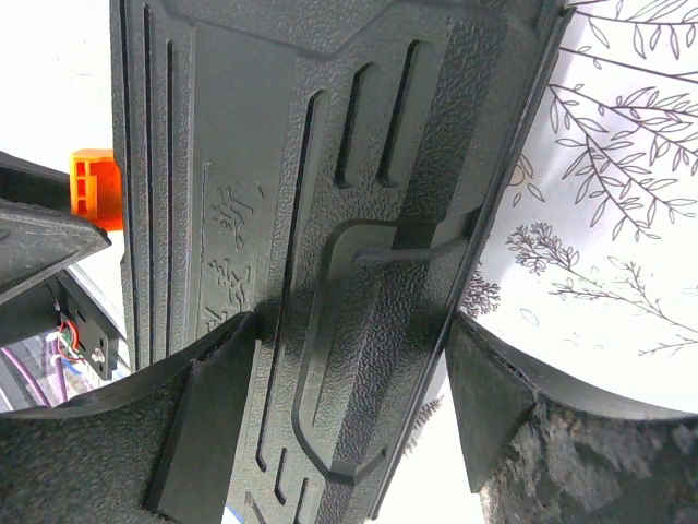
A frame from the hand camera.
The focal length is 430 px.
Checking the surface at (548, 228) against the surface at (353, 109), the one with less depth is the surface at (353, 109).
The camera depth at the ribbed lid located at (328, 165) is 10.6 centimeters.
The Euclidean distance from the surface at (268, 338) to the ribbed lid located at (328, 165) measures 6.4 centimeters.
Taking depth into account, the surface at (132, 22) and the surface at (353, 109) are 9.4 centimeters apart.
The camera sees the surface at (268, 338) at a depth of 14.1 centimeters.
The real-world distance between the surface at (459, 144) and the surface at (418, 169) is approximately 1.0 centimeters.
When the surface at (132, 22) and the surface at (459, 144) are compared by camera distance, the farther is the surface at (132, 22).
